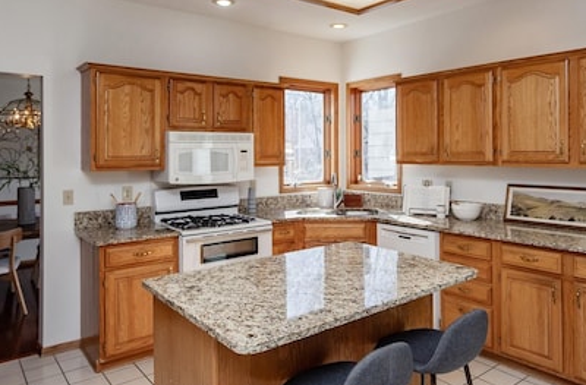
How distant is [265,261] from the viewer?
8.11 feet

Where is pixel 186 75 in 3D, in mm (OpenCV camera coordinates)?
(-827, -925, 3801)

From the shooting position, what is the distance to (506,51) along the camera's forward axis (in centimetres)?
364

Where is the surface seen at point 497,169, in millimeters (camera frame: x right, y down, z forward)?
(1643, -189, 3748)

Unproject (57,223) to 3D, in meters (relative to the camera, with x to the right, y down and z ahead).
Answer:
(-1.71, 0.22, 3.64)

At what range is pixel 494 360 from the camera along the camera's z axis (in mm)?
3331

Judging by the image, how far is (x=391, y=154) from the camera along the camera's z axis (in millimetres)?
4780

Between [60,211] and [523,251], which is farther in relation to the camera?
[60,211]

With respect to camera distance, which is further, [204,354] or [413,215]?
[413,215]

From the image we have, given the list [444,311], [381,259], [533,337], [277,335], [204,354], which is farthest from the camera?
[444,311]

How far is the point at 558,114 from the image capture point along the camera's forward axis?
3067 mm

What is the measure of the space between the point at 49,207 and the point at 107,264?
2.41 ft

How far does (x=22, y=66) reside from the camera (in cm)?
350

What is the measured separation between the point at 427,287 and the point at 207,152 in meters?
2.46

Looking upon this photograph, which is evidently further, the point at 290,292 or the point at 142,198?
the point at 142,198

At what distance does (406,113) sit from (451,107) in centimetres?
48

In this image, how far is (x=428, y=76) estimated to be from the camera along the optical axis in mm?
3881

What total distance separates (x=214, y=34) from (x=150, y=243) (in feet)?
6.63

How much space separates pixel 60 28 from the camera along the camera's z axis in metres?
3.62

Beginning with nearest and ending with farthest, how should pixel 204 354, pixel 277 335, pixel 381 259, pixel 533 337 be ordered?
pixel 277 335
pixel 204 354
pixel 381 259
pixel 533 337

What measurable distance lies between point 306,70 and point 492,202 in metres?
2.31

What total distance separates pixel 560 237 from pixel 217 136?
266cm

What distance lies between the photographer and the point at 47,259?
143 inches
